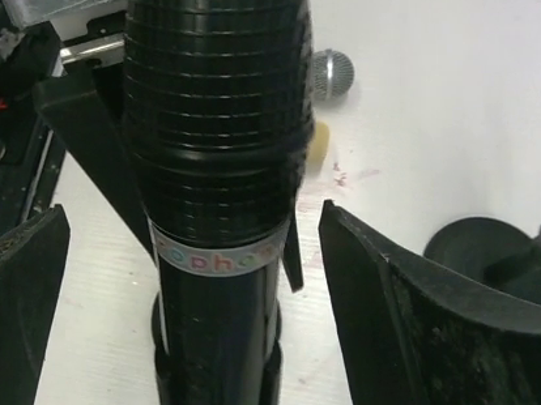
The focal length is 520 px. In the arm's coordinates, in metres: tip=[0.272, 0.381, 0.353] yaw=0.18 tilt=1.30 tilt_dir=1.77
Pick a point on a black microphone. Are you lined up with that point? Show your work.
Black microphone: pixel (214, 149)
Where the gripper would land, going straight down: (233, 331)
Error right in the image ≈ 0.009 m (measured in the arm's xy plane; from this camera angle, the point appears left of the landing spot)
Error up in the image ≈ 0.004 m
Image right, in the arm's axes = (cos(yaw), sin(yaw)) = (cos(0.18), sin(0.18)) = (0.984, 0.179)
Image up, in the arm's axes = (-sin(yaw), cos(yaw)) = (-0.179, 0.984)
Move = error right × image right + error up × image up = 0.009 × (0.984, 0.179) + 0.004 × (-0.179, 0.984) = (0.008, 0.006) m
Target = tip + move = (0.272, 0.381) + (0.008, 0.006) = (0.280, 0.387) m
Distance to move = √(0.008² + 0.006²) = 0.010 m
Lined up (within 0.02 m)? 0.010 < 0.02, so yes
